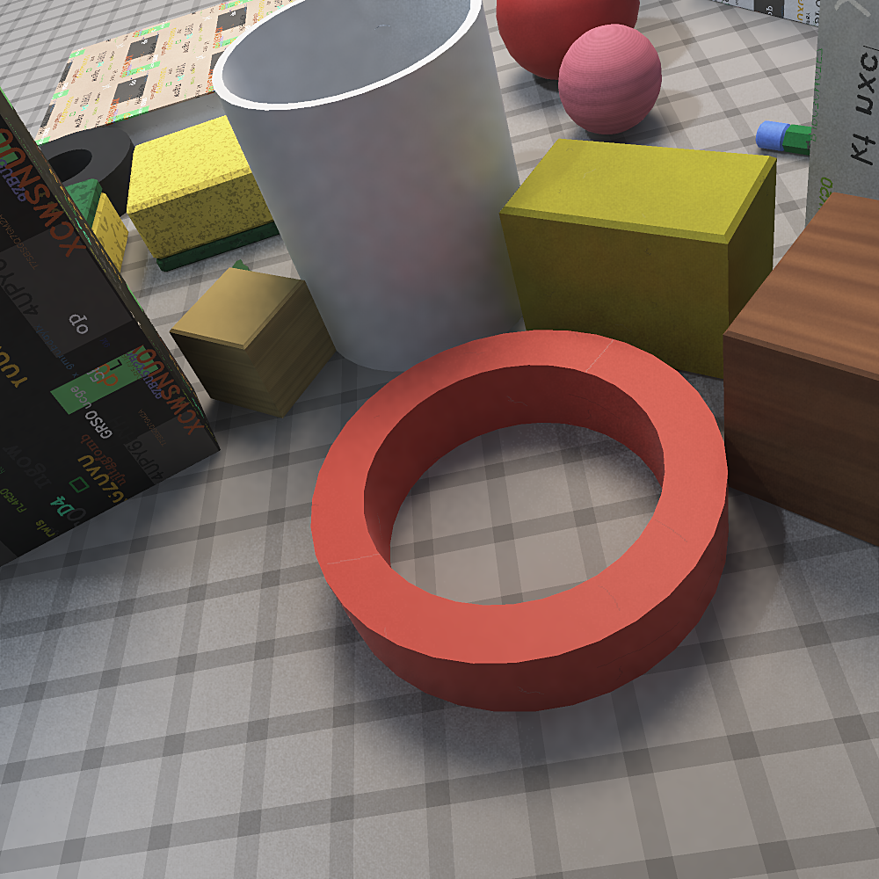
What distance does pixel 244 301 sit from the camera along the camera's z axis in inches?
11.08

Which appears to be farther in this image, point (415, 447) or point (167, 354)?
point (167, 354)

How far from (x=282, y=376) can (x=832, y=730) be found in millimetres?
185

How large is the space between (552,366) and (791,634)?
0.091 metres

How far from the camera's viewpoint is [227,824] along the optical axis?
0.664 feet

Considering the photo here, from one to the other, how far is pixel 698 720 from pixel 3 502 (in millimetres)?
204

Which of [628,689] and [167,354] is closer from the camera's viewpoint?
[628,689]

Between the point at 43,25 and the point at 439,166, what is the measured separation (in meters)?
0.536

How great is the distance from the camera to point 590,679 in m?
0.194

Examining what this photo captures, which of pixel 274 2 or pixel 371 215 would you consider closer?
pixel 371 215

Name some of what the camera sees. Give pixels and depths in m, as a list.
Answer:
- block (642, 244): 0.231 m
- mug (381, 167): 0.235 m

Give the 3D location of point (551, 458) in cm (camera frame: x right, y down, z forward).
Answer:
(3.2, 0.5, 25.1)

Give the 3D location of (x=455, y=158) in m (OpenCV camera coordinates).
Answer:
(0.004, -0.078, 0.242)

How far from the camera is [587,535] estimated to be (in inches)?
9.06

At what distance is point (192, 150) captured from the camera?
36.5 centimetres

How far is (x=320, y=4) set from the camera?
0.275 metres

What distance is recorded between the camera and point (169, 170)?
1.177 ft

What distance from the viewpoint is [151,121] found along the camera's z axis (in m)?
0.445
